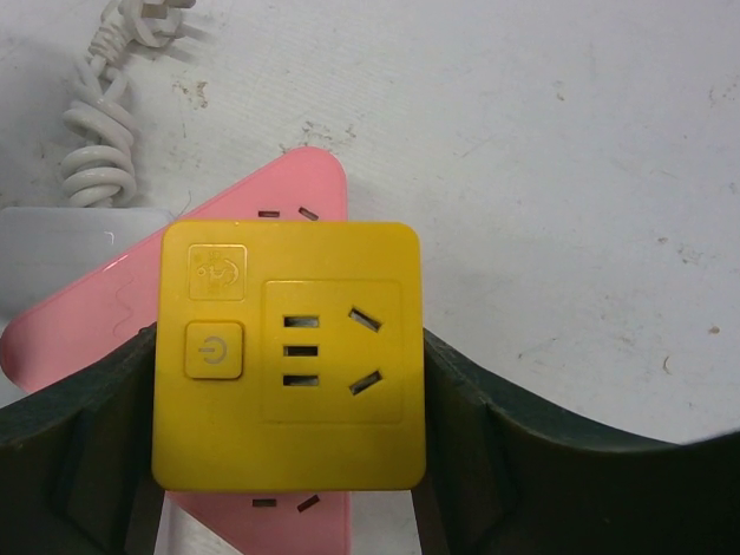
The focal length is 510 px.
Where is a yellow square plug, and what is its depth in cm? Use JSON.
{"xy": [289, 398], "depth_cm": 10.6}
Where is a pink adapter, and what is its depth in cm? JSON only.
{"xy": [78, 325], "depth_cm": 16.7}
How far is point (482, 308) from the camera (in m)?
0.234
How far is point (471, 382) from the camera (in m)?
0.096
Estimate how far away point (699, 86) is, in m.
0.262
